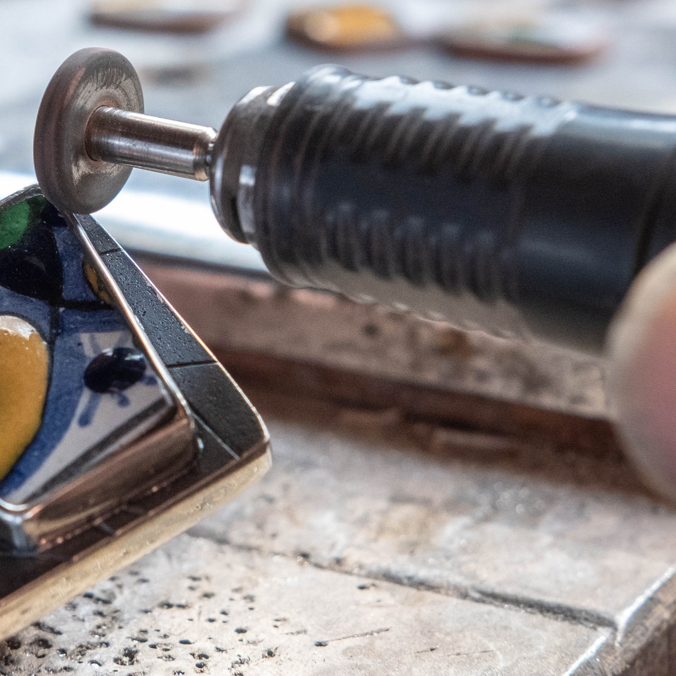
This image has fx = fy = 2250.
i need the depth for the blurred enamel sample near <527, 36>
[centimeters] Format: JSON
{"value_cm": 33.9}

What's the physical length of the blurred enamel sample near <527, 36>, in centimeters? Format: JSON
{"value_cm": 2.6}

